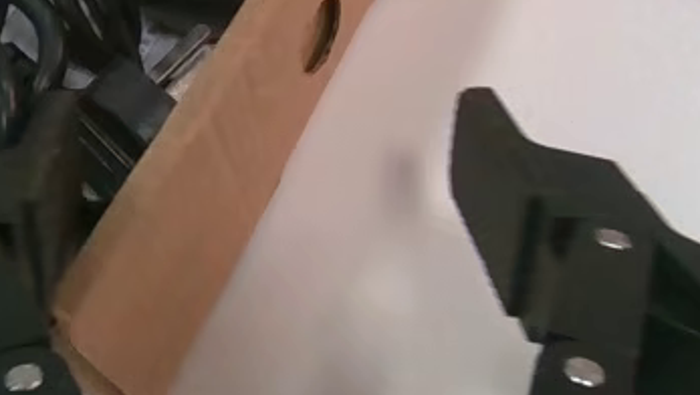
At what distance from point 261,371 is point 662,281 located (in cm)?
9.3

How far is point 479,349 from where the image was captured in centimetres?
18.6

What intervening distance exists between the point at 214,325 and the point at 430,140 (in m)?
0.064

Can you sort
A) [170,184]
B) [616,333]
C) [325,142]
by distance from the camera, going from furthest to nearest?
[325,142], [170,184], [616,333]

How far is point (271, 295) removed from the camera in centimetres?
19.4

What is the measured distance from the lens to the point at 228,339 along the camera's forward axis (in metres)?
0.190

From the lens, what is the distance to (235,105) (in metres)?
0.161

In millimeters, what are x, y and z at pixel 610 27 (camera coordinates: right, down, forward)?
(60, -41, 215)

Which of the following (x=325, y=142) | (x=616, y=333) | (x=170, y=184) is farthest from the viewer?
(x=325, y=142)

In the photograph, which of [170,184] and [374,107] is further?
[374,107]

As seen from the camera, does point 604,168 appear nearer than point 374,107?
Yes

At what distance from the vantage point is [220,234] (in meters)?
0.180

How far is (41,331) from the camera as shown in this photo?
0.305 feet

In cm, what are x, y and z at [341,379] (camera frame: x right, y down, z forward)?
(-0.2, 3.7, 18.6)

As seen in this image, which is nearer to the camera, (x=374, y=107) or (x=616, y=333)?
(x=616, y=333)

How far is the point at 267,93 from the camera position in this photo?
0.174m

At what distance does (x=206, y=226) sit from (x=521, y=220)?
0.214ft

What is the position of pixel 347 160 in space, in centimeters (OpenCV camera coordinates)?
(-0.1, -0.9, 20.6)

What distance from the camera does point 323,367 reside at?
0.187m

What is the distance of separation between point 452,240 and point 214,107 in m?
0.067

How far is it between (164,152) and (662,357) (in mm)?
80

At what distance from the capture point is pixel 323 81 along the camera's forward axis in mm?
208

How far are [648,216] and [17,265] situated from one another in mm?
82
